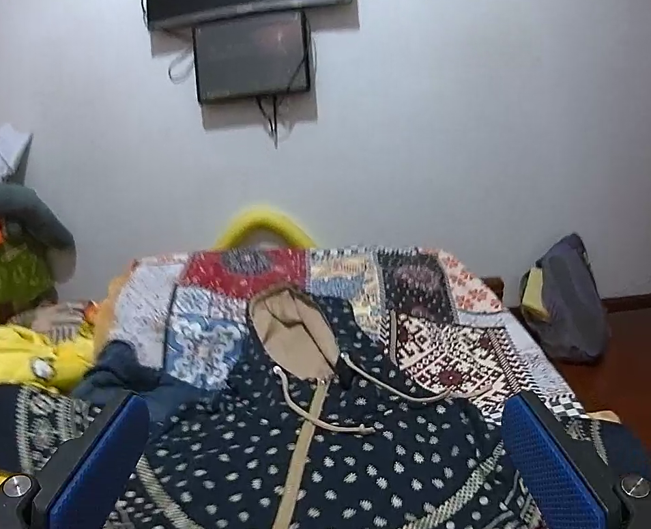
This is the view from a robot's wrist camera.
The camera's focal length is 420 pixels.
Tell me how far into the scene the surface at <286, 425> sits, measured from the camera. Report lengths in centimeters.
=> 45 centimeters
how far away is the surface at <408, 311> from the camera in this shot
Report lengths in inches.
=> 27 inches
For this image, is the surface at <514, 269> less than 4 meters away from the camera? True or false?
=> true
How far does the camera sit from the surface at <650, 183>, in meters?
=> 1.43 meters
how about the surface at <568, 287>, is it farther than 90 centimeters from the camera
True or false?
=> true
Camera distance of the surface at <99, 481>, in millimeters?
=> 77 millimeters
